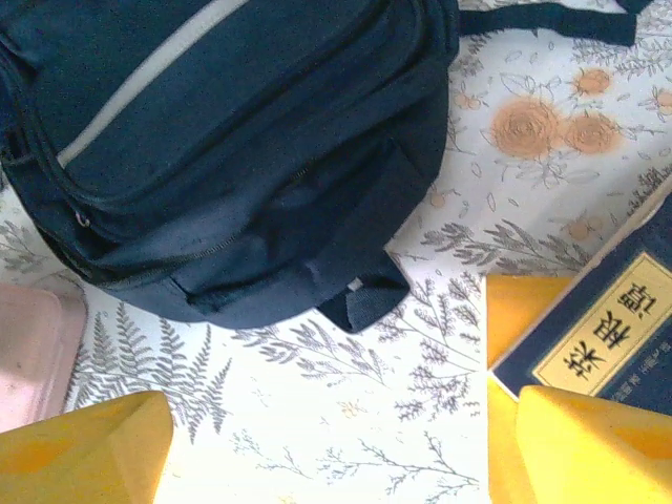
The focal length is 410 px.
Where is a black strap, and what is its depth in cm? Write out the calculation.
Location: (379, 289)
Endpoints: (336, 324), (399, 271)
Span in pixels = √((399 - 336)² + (324 - 271)²) = 82 px
Real span ≈ 5.3 cm
Distance = focal length · real span / span in pixels = 410 · 5.3 / 82 = 26.5 cm
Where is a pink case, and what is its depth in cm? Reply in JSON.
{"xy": [43, 322], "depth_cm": 27.4}
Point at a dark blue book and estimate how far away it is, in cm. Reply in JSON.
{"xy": [601, 343], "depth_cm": 21.4}
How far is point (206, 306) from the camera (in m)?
0.23
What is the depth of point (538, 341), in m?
0.22
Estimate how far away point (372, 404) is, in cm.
25.4
